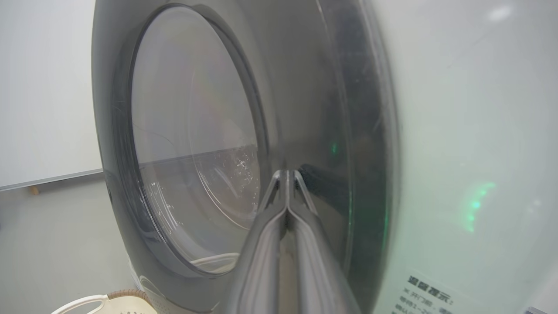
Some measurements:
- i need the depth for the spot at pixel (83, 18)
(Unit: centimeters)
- 76.3 cm or so.
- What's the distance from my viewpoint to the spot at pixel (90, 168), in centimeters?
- 89.5 cm, roughly.
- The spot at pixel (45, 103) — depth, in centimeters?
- I'd estimate 76.3 cm.
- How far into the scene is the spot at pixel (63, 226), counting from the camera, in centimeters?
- Estimated at 73.9 cm.
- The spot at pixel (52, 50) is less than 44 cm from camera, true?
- no
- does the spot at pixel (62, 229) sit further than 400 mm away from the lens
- yes
